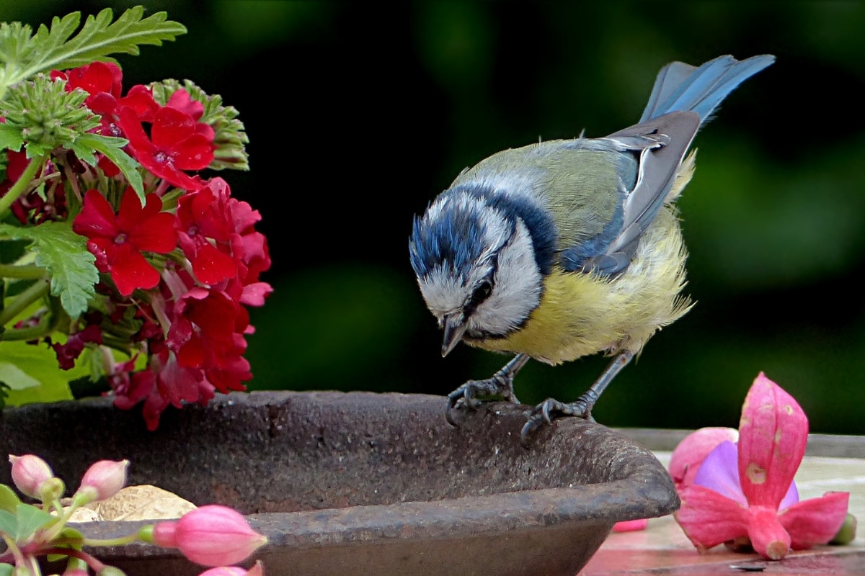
The maximum extent of the red flower cluster is roughly 6.2 cm.
The blue tit bird is approximately 5.8 cm in width.
The red flower cluster is roughly 4.4 cm across.
The distance between the lens and the pink fuchsia flower near (760, 483) is 31.4 cm.
The real-world width of the pink fuchsia flower near (760, 483) is close to 3.1 cm.
Comparing how far the red flower cluster and the blue tit bird are from the camera, the farther is the blue tit bird.
